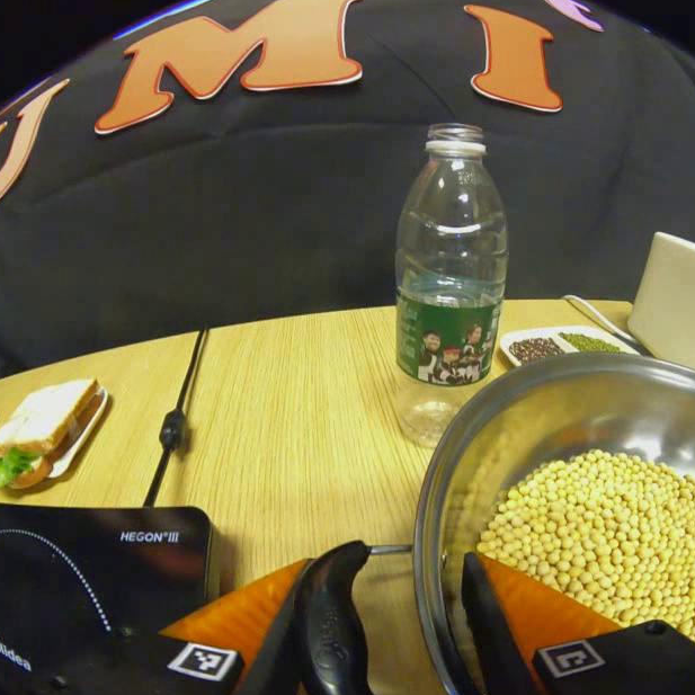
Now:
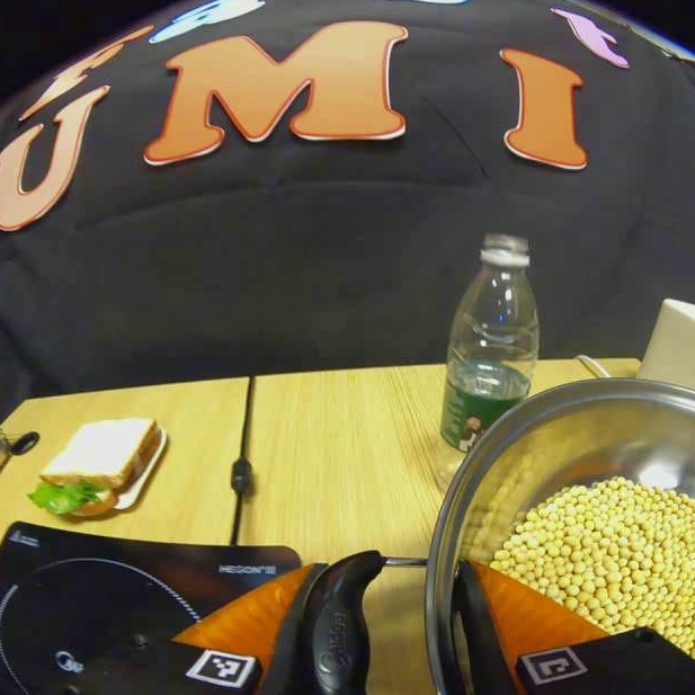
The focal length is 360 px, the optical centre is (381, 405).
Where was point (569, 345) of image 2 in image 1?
[555, 284]
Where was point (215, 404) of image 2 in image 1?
[163, 361]
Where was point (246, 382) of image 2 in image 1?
[196, 335]
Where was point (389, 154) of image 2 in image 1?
[346, 99]
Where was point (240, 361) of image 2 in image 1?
[194, 317]
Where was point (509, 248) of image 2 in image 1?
[459, 134]
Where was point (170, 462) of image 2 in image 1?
[111, 424]
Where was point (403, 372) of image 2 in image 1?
[369, 313]
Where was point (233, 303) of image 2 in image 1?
[185, 257]
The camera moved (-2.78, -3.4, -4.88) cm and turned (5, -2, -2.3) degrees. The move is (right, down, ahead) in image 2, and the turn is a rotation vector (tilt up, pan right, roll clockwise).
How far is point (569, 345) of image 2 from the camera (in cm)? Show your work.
In image 1: (555, 284)
Lens distortion: too large to triangulate
Depth by eye ≈ 58.1 cm
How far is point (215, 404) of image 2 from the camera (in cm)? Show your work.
In image 1: (163, 361)
Lens distortion: too large to triangulate
Depth by eye ≈ 42.8 cm
